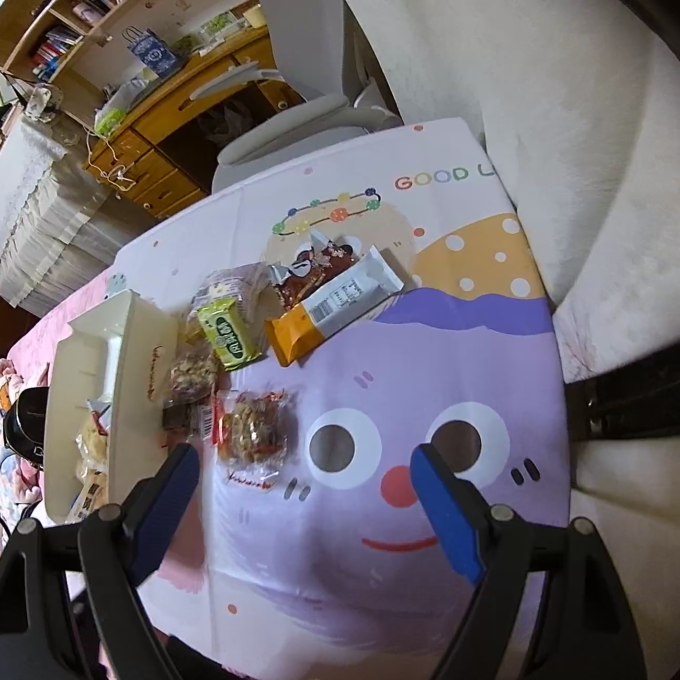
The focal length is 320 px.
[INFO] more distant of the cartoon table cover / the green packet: green packet
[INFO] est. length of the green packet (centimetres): 7
